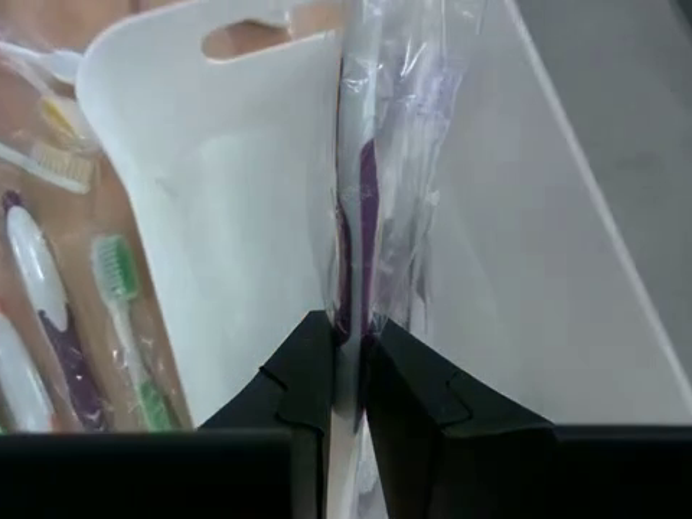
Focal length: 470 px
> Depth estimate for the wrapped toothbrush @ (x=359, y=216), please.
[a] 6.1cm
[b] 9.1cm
b
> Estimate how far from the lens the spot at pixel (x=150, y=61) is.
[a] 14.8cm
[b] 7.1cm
a
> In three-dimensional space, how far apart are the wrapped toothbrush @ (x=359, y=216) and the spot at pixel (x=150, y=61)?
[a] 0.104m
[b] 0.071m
a
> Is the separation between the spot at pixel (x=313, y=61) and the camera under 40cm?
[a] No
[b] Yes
b
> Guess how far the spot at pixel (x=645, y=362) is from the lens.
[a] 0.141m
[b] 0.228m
a
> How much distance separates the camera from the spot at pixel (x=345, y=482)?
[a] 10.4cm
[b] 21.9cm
a
